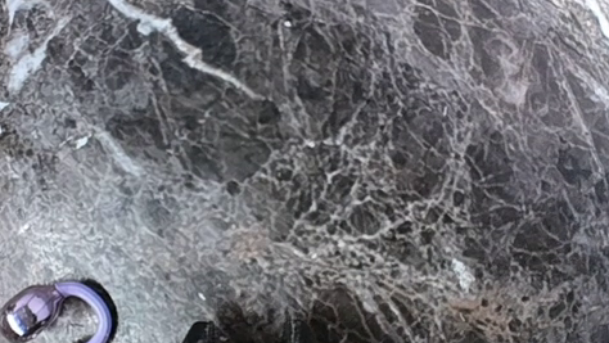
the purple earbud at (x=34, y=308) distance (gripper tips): 2.0 in.
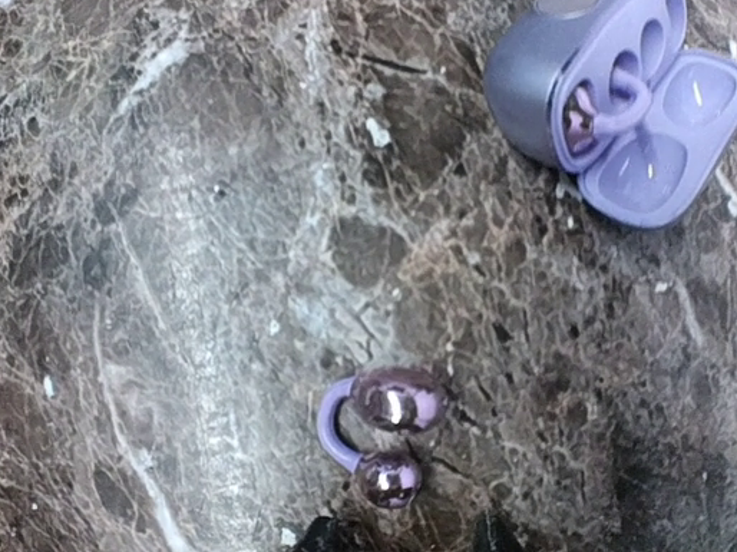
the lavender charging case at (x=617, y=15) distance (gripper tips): 4.6 in.
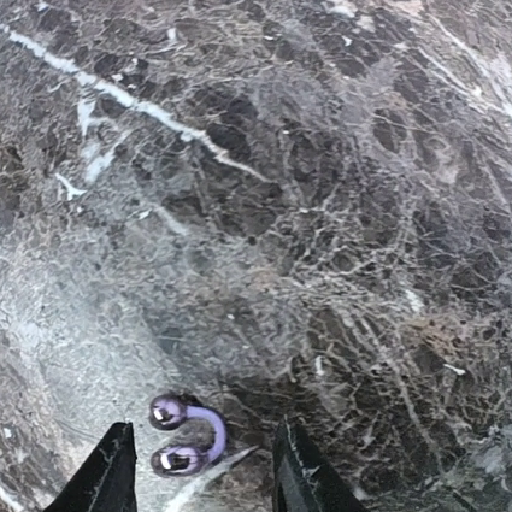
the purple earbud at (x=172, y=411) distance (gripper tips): 1.6 in.
